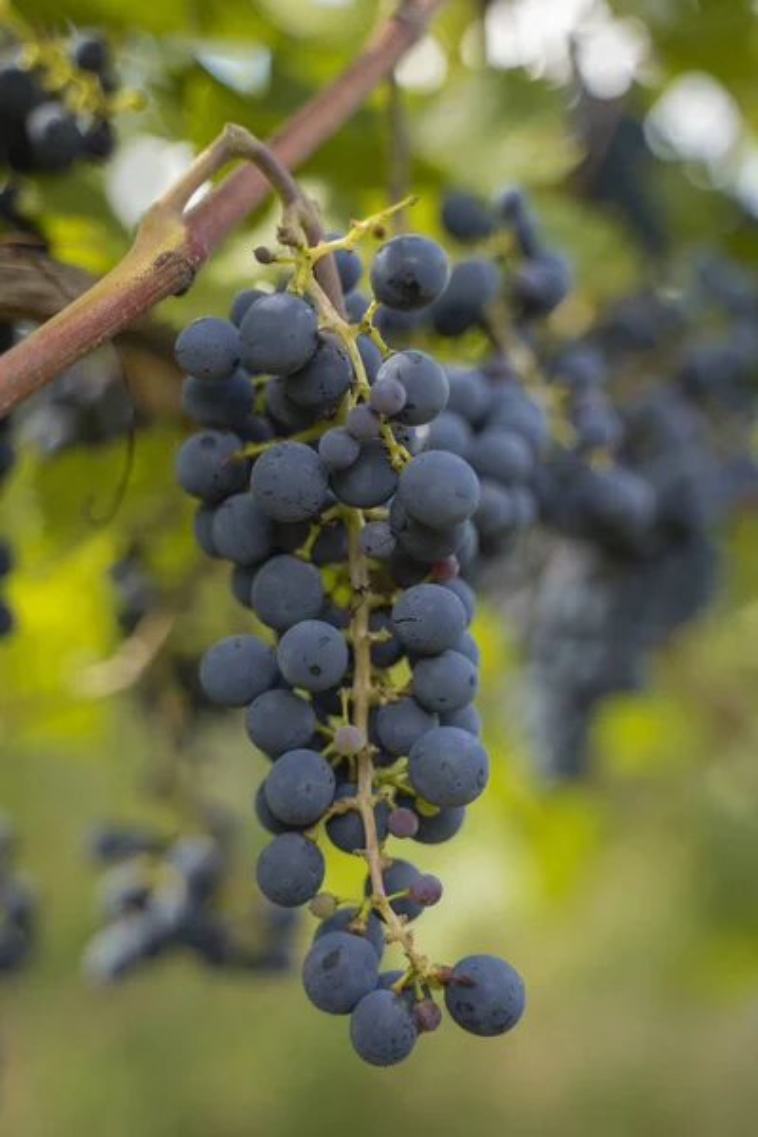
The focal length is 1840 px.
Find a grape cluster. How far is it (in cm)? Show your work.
Position in the image: (347, 622)
Edges: (302, 252), (398, 1060)
Apparent size = √((398 - 302)² + (1060 - 252)²) = 814 px
Physical size ≈ 15.0 cm
Distance from the camera = focal length · physical size / apparent size = 1840 · 15.0 / 814 = 33.9 cm
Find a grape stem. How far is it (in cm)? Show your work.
Position in the image: (364, 753)
Edges: (353, 510), (414, 973)
Apparent size = √((414 - 353)² + (973 - 510)²) = 467 px
Physical size ≈ 8.5 cm
Distance from the camera = focal length · physical size / apparent size = 1840 · 8.5 / 467 = 33.5 cm
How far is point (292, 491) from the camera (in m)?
0.33
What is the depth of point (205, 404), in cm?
35.9
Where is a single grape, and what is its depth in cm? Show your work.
Position in the image: (486, 995)
Edges: (465, 957), (505, 1031)
Apparent size = √((505 - 465)² + (1031 - 957)²) = 84 px
Physical size ≈ 1.4 cm
Distance from the camera = focal length · physical size / apparent size = 1840 · 1.4 / 84 = 30.7 cm
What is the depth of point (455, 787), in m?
0.33
